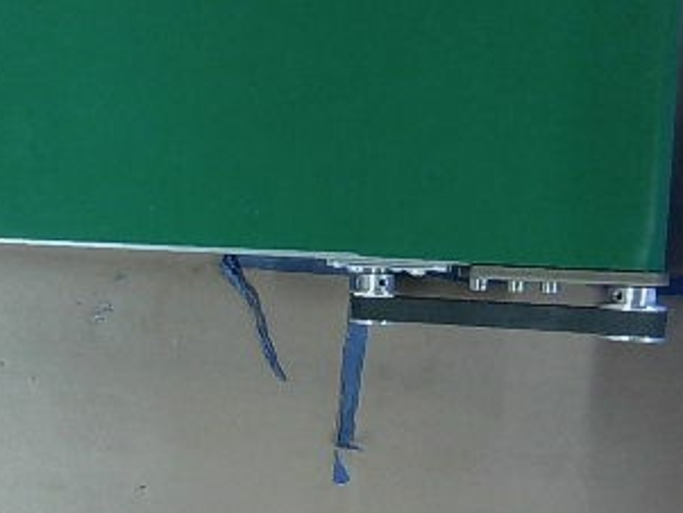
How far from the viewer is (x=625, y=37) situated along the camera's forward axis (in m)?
0.43

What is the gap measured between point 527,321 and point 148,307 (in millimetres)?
170

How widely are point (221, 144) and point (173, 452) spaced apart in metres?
0.15

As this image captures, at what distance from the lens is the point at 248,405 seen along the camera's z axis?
484 millimetres

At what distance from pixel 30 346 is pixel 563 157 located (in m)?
0.25

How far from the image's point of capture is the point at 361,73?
41.8cm

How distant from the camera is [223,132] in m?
0.41

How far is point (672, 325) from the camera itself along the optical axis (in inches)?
19.81

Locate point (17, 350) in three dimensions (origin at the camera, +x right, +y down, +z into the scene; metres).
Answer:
(-0.149, 0.043, 0.473)

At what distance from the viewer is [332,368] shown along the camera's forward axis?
1.600ft

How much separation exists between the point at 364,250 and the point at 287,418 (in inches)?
4.31

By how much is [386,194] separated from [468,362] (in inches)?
4.46

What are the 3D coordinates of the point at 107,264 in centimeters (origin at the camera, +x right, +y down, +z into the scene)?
(-10.7, 0.3, 47.7)

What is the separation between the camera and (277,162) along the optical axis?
0.41 m

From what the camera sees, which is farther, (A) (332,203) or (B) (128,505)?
(B) (128,505)

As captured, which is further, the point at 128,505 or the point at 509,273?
the point at 128,505

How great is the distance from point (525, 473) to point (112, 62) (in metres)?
0.26

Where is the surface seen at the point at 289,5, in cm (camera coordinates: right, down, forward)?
(-2.1, -9.7, 41.5)

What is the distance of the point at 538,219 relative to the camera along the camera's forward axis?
0.42m

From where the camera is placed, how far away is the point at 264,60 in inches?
16.31

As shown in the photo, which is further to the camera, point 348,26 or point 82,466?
point 82,466
